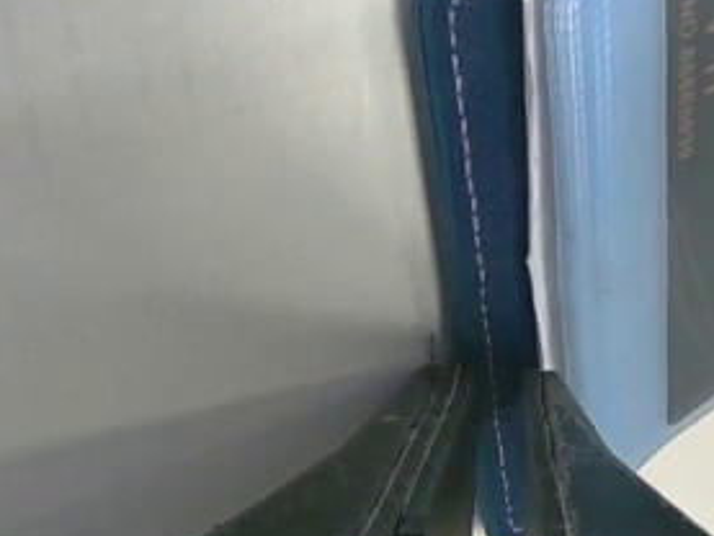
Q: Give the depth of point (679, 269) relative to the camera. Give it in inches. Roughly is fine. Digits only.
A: 6
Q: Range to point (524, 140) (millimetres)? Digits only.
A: 130
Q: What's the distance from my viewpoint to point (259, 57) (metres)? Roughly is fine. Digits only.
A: 0.11
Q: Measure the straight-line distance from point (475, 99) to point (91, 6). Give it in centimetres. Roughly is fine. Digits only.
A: 5
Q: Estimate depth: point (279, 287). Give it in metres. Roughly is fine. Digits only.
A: 0.12
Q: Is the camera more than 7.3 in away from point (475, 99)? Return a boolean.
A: false
